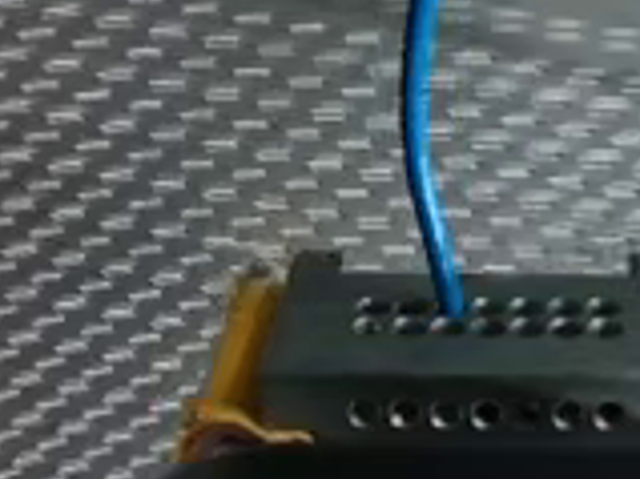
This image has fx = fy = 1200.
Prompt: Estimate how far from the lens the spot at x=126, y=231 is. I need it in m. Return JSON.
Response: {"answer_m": 0.491}

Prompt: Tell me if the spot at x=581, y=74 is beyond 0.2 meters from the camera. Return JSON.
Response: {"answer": true}

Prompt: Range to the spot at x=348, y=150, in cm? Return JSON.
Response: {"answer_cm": 45.6}

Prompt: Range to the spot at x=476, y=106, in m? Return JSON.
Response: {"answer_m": 0.437}

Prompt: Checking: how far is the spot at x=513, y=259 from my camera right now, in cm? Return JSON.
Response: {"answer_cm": 45.8}

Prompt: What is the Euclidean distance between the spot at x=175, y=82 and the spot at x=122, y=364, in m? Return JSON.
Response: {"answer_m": 0.127}

